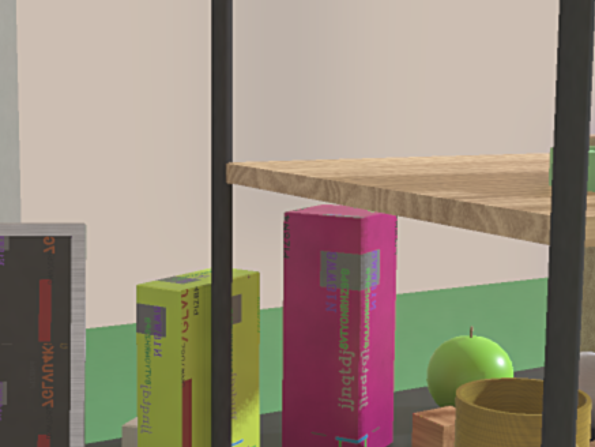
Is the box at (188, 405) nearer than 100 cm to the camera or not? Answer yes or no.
yes
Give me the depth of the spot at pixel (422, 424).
86 cm
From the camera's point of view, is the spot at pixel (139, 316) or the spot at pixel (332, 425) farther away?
the spot at pixel (332, 425)
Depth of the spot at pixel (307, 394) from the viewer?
88 cm
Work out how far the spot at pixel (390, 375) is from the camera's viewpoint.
91 cm
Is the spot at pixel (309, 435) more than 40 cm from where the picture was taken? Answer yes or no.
yes
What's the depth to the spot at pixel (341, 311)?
86 cm
